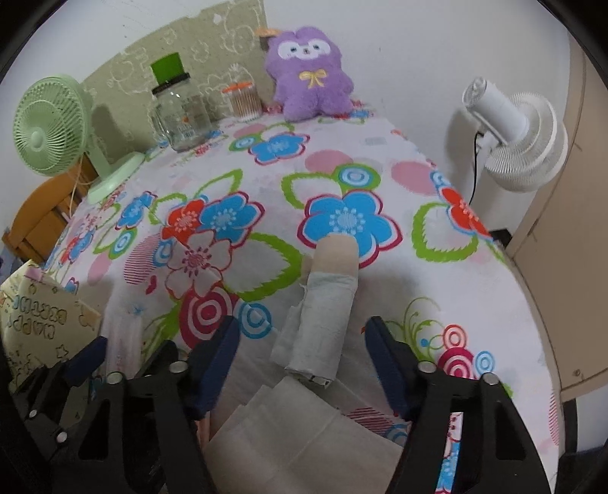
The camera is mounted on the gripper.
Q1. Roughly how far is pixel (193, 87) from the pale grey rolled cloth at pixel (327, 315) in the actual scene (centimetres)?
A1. approximately 41.6 centimetres

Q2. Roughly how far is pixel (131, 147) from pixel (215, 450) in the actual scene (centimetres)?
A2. approximately 65.2 centimetres

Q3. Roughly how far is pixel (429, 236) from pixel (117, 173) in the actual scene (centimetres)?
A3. approximately 53.7 centimetres

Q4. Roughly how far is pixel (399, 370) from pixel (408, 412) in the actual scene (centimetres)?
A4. approximately 1.7 centimetres

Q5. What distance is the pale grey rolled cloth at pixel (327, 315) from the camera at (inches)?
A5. approximately 4.8 inches

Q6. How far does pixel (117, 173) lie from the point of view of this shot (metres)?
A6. approximately 0.346 metres

